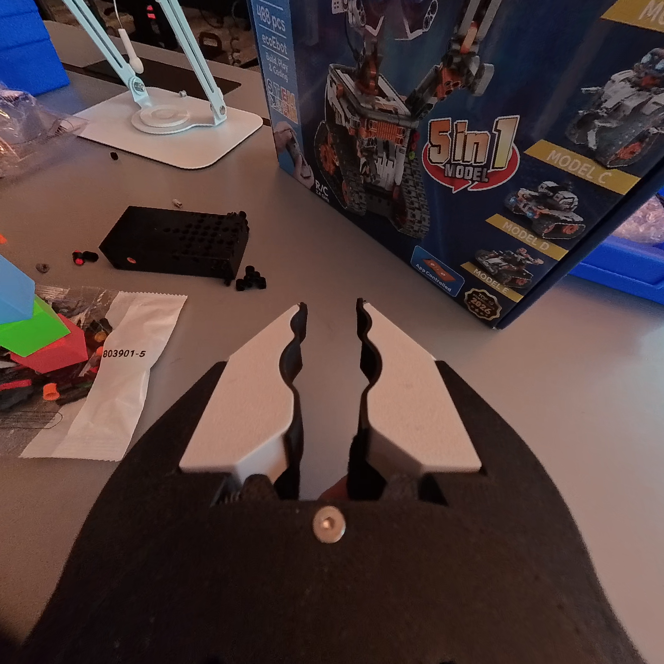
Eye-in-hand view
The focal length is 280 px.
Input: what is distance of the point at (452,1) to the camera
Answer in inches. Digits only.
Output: 5.2
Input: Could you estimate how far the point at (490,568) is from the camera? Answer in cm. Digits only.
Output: 4.5
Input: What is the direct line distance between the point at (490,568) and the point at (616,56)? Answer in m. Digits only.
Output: 0.175
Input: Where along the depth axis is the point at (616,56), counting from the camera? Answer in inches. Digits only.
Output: 4.2
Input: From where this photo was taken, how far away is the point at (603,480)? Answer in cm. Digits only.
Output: 17.7
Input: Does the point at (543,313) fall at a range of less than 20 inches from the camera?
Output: Yes.
